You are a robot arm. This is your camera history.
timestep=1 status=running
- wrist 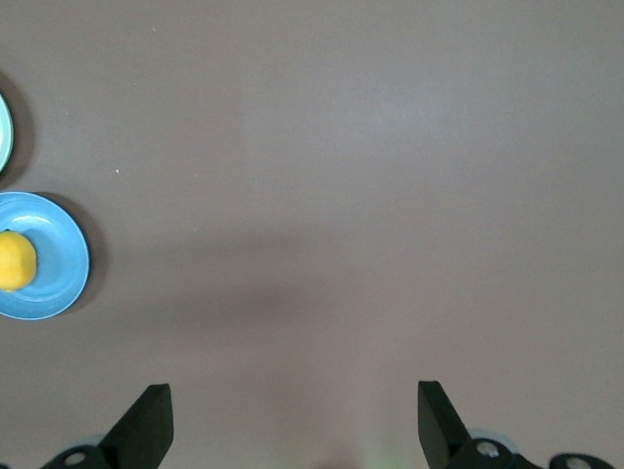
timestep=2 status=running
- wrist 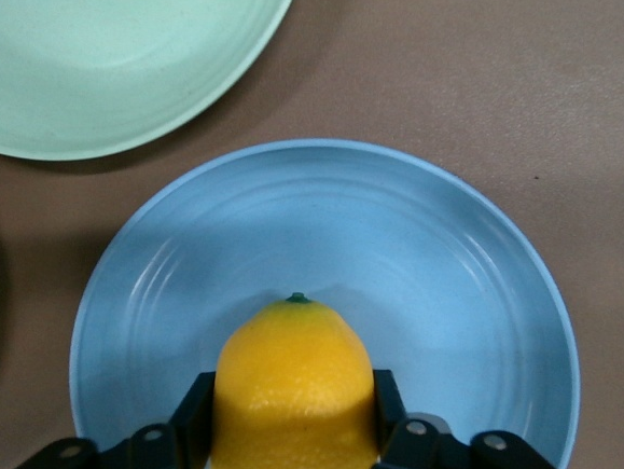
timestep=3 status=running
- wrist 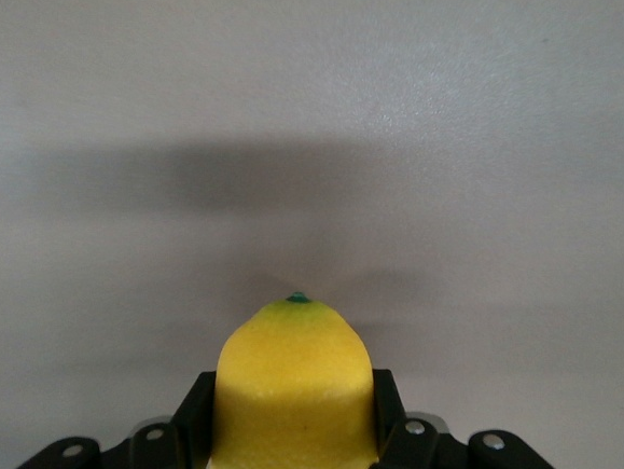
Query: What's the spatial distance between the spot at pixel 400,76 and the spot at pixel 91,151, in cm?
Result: 13.0 cm.
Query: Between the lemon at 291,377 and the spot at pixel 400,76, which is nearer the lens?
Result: The lemon at 291,377.
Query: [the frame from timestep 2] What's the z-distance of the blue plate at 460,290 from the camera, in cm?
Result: 16.6 cm.
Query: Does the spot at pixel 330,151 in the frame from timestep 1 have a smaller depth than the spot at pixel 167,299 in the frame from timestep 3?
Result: No.
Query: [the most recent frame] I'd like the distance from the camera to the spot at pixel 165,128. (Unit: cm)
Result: 17.1 cm.
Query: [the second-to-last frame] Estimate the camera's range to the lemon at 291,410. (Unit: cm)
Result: 12.1 cm.
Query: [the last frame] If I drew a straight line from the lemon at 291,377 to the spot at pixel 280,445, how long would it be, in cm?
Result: 1.9 cm.
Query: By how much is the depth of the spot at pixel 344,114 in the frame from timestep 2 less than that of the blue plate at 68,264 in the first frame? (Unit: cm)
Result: 47.7 cm.
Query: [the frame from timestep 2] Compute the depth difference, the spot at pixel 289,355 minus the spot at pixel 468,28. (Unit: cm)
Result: -3.1 cm.
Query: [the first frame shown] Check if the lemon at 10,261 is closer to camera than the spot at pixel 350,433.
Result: Yes.
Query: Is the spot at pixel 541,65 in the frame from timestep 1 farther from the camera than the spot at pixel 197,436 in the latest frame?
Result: Yes.
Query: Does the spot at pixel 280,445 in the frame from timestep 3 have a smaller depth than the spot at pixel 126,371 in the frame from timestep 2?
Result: Yes.
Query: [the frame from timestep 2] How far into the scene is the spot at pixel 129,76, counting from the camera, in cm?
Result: 16.7 cm.
